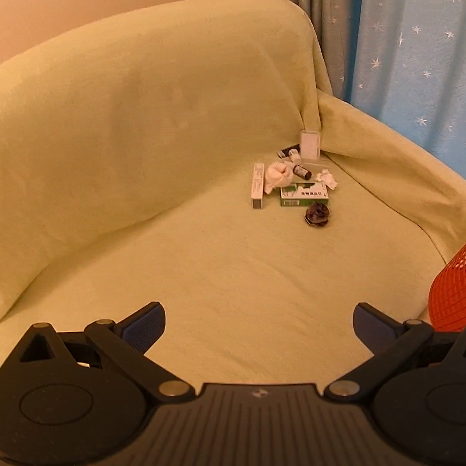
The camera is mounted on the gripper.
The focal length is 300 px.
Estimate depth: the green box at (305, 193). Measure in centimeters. 65.7 cm
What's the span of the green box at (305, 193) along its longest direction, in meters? 0.106 m
